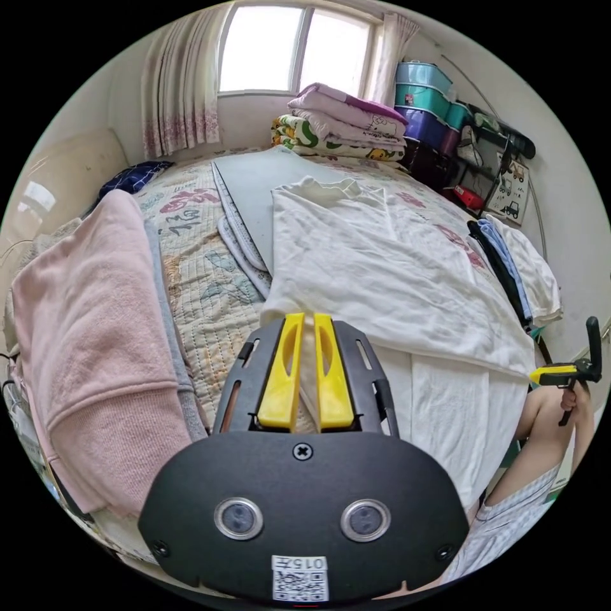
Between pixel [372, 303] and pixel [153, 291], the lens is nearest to pixel [153, 291].
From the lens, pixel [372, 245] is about 14 inches away.
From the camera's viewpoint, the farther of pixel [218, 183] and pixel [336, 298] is pixel [218, 183].
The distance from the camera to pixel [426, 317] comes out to 11 inches.
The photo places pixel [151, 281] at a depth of 6 inches.
